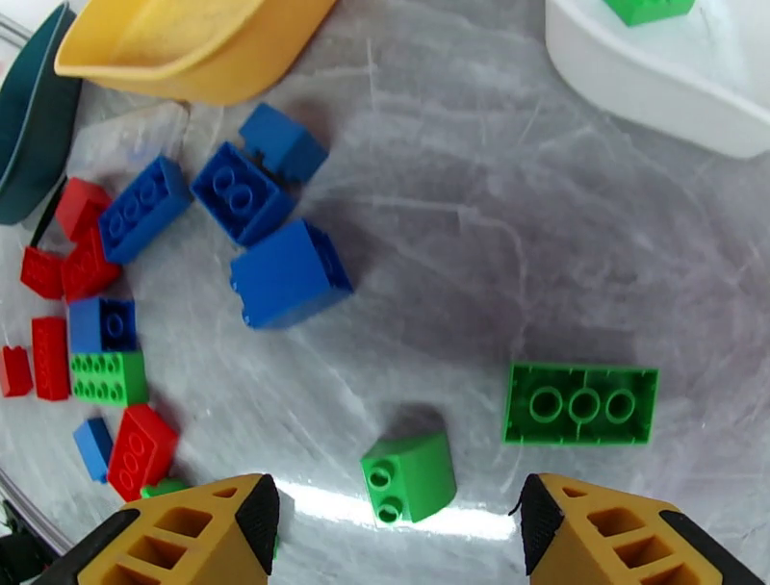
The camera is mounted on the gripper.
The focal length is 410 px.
Operator: Sharing only one half of the picture, right or left, which half would mostly leave out the yellow tub @ (212, 51)?
Robot: Right.
Operator: Is the strip of image to the left of the shallow white plastic tub @ (688, 76) narrower than the strip to its right?
Robot: No.
